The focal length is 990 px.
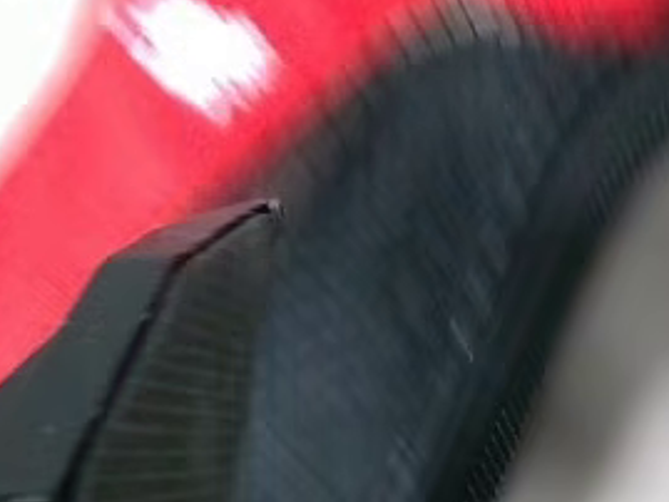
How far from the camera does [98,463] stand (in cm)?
6.7

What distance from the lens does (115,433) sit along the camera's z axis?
0.225 feet

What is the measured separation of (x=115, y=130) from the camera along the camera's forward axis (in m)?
0.172

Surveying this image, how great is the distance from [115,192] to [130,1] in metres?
0.034

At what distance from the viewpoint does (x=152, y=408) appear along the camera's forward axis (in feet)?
0.242

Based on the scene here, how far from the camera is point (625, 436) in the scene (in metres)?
0.123

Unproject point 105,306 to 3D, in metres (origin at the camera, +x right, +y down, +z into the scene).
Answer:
(-0.017, 0.004, 0.077)

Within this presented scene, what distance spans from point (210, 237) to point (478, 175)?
41 mm

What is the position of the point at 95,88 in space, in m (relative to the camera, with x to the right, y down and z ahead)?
(-0.041, -0.029, 0.177)

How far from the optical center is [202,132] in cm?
15.7

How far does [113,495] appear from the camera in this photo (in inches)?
2.70

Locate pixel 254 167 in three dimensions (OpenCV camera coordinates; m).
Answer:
(-0.011, -0.012, 0.146)

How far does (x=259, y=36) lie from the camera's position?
0.498 ft

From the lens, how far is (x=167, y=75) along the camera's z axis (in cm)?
16.6
